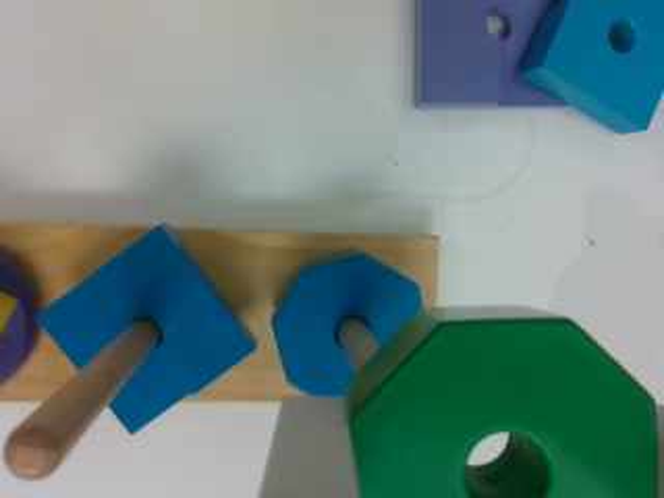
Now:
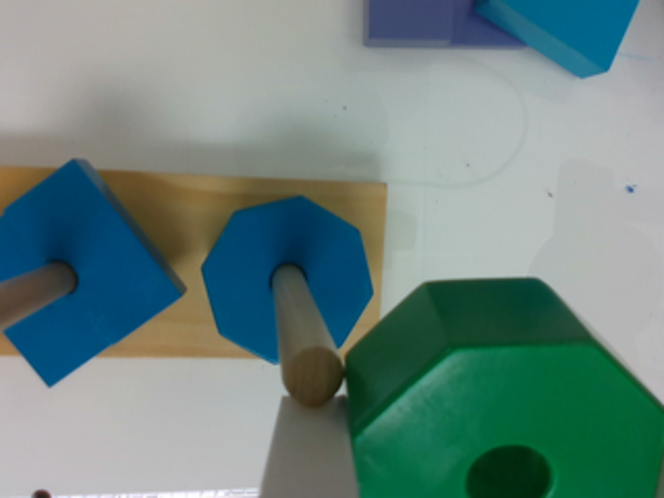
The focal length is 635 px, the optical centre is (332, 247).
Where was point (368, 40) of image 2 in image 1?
[420, 103]
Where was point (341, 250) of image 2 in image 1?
[401, 303]
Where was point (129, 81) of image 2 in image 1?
[198, 145]
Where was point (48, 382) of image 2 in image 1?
[131, 430]
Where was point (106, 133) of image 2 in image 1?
[177, 193]
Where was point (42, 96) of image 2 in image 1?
[118, 159]
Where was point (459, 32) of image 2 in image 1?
[505, 94]
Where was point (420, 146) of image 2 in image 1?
[468, 199]
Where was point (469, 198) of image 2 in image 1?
[515, 247]
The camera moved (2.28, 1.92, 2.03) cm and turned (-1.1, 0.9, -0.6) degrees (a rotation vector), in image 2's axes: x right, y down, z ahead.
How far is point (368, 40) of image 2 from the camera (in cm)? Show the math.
Same point in image 1: (420, 103)
Lens distortion: small
With the camera's turn undone = (420, 103) rotated by (1.1, -0.9, 0.6) degrees = (412, 91)
Shift in y = 91 - 40 = 51 px
Pixels from centre = 91 - 247 = -156 px
Depth = (focal length * move down - pixels from centre * move ahead) / shift = (635 * 1.92 - (-156) * 2.03) / 51 = (1219.2 - (-316.68)) / 51 = 1535.88 / 51 = 30.1 cm
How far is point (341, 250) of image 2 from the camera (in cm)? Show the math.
Same point in image 1: (401, 303)
Lens distortion: small
With the camera's turn undone = (401, 303) rotated by (1.1, -0.9, 0.6) degrees = (390, 291)
Shift in x = 390 - 341 = 49 px
Pixels from centre = 390 - 332 = 58 px
Depth = (focal length * move right - pixels from centre * move ahead) / shift = (635 * 2.28 - 58 * 2.03) / 49 = (1447.8 - 117.74) / 49 = 1330.06 / 49 = 27.1 cm
